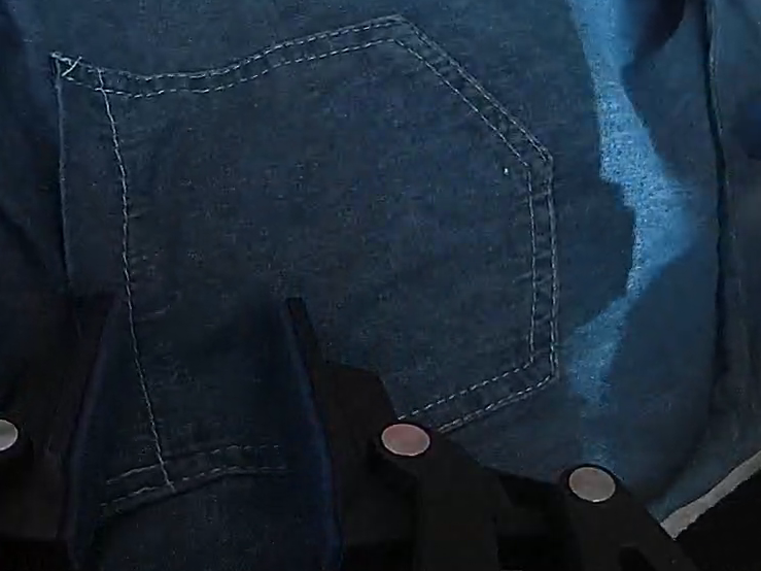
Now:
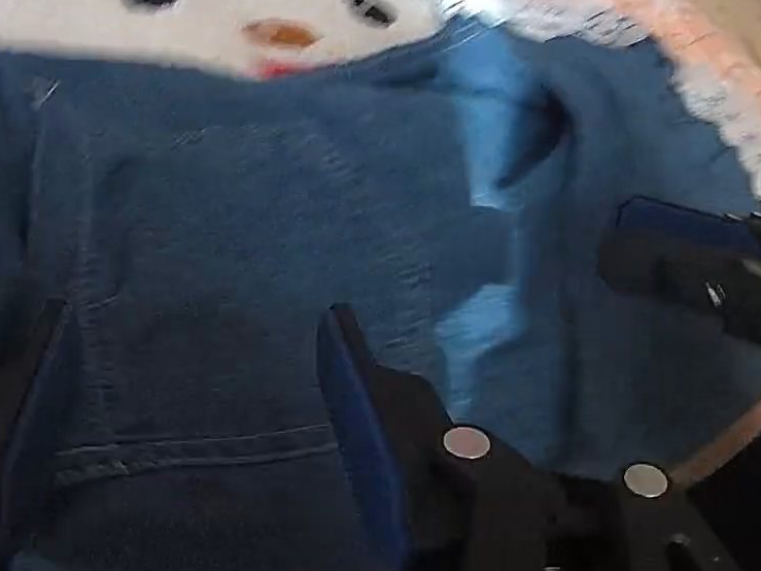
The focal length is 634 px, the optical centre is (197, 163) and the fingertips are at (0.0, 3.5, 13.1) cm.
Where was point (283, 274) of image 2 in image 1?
[380, 206]
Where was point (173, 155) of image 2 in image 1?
[237, 74]
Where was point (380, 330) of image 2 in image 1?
[507, 265]
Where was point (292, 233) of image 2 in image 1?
[388, 153]
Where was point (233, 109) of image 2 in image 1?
[304, 13]
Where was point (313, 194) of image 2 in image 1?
[410, 101]
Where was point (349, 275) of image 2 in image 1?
[462, 198]
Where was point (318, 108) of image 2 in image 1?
out of view
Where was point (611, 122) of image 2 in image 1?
out of view
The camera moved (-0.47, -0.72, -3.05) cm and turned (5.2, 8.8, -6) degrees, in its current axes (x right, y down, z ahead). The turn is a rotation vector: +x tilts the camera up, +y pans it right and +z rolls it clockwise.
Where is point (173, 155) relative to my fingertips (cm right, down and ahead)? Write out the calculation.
Same point in image 1: (237, 74)
Lens distortion: small
With the camera's turn undone = (237, 74) rotated by (-5.2, -8.8, 6) degrees = (146, 132)
Shift in x = 146 - 173 = -27 px
Pixels from centre = 146 - 197 = -51 px
Depth = (focal length * move right - pixels from centre * move ahead) / shift = (634 * (-0.47) - (-51) * (-3.05)) / (-27) = (-297.98 - 155.55) / (-27) = -453.53 / (-27) = 16.8 cm
Right of the camera = (x - centre x) * depth / focal length = (173 - 197) * 16.8 / 634 = -0.6 cm
Down from the camera = (y - centre y) * depth / focal length = (155 - 163) * 16.8 / 634 = -0.2 cm
From the fingertips = (right, down, depth) - fingertips = (-0.6, -0.2, 16.8) - (0.0, 3.5, 13.1) = (-0.6, -3.7, 3.7) cm
If I closed now, would that point be between the fingertips? no
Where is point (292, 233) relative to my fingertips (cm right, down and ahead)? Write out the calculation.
Same point in image 1: (388, 153)
Lens distortion: small
With the camera's turn undone = (388, 153) rotated by (-5.2, -8.8, 6) degrees = (283, 224)
Shift in x = 283 - 292 = -9 px, too small to triangulate
Depth by eye ~ 17.0 cm
Right of the camera = (x - centre x) * depth / focal length = (292 - 197) * 17.0 / 634 = 2.5 cm
Down from the camera = (y - centre y) * depth / focal length = (233 - 163) * 17.0 / 634 = 1.9 cm
From the fingertips = (right, down, depth) - fingertips = (2.5, 1.9, 17.0) - (0.0, 3.5, 13.1) = (2.5, -1.6, 3.9) cm
If I closed now, would that point be between the fingertips? no
